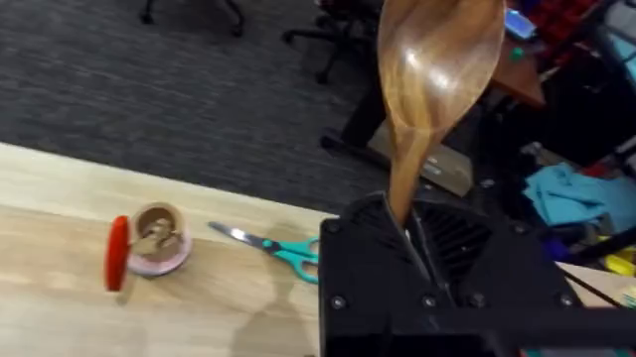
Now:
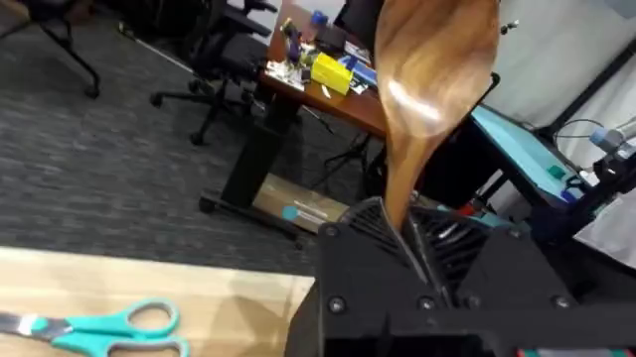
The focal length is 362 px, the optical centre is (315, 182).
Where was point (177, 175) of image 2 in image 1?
[304, 112]
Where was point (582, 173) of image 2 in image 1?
out of view
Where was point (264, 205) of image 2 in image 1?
[377, 147]
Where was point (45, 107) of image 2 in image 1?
[203, 47]
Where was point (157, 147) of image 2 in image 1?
[288, 85]
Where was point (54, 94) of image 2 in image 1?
[209, 34]
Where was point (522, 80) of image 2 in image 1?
out of view
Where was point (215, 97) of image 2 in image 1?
[340, 35]
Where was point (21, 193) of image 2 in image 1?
[192, 122]
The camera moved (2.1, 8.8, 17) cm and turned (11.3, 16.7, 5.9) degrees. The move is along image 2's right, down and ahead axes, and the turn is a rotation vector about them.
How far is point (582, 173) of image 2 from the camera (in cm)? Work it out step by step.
In image 1: out of view, so can't triangulate
Depth by eye ≈ 167.6 cm
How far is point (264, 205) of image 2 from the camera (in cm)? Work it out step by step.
In image 1: (377, 147)
Lens distortion: small
Corrected for the turn = (377, 147) rotated by (-11.3, -16.7, -5.9) degrees = (270, 218)
Shift in y = 218 - 205 = 13 px
Pixels from centre = 218 - 182 = 36 px
Depth = (focal length * move down - pixels from centre * move ahead) / shift = (362 * 8.8 - 36 * 17) / 13 = (3185.6 - 612) / 13 = 2573.6 / 13 = 198.0 cm
